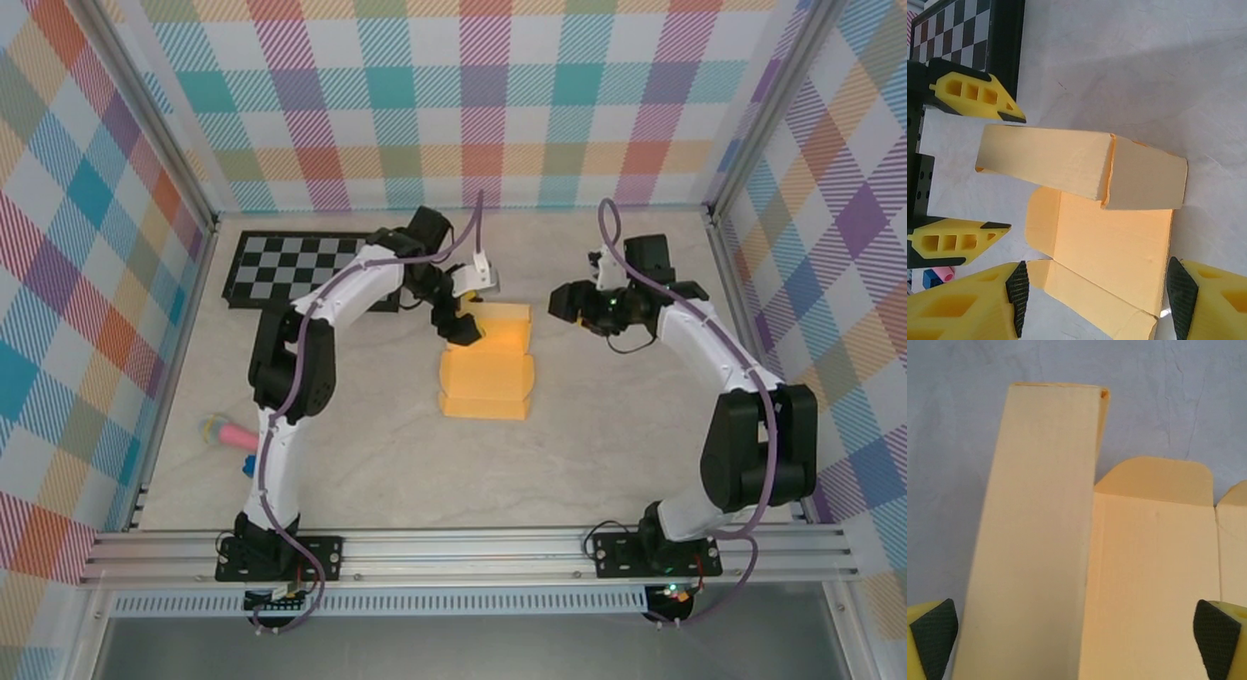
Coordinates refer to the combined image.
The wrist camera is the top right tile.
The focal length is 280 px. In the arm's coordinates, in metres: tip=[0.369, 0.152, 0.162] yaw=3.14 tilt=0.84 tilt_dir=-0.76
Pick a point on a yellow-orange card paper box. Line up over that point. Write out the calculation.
Yellow-orange card paper box: at (1103, 241)
Spot straight below the gripper: (1224, 228)
Gap right in the picture ~ -0.120 m
Gap up in the picture ~ -0.022 m
Picture right, in the arm's axes = (cos(yaw), sin(yaw)) = (cos(3.14), sin(3.14)) = (-1.000, 0.002)
Picture up, in the arm's axes = (-sin(yaw), cos(yaw)) = (-0.002, -1.000)
Move = gap right * picture right + gap up * picture up = -0.120 * (-1.000, 0.002) + (-0.022) * (-0.002, -1.000) = (0.120, 0.022) m
Target = tip + move = (0.369, 0.152) + (0.120, 0.022) = (0.489, 0.174) m
Length of the move = sqrt(0.120**2 + 0.022**2) = 0.122 m
Lined up already (within 0.02 m)? 0.122 >= 0.02, so no
